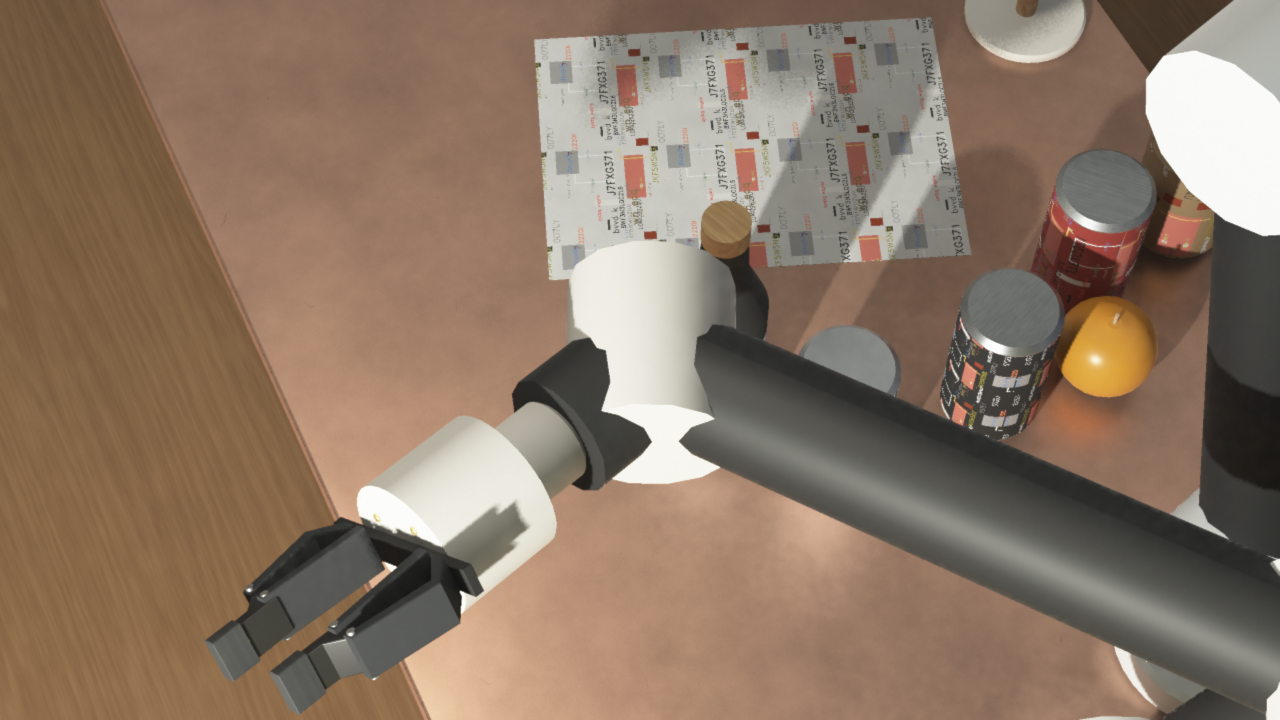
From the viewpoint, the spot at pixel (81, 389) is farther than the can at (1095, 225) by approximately 3 feet.
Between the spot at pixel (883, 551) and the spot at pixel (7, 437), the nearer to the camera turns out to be the spot at pixel (883, 551).
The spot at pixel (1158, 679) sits 5 feet from the camera.
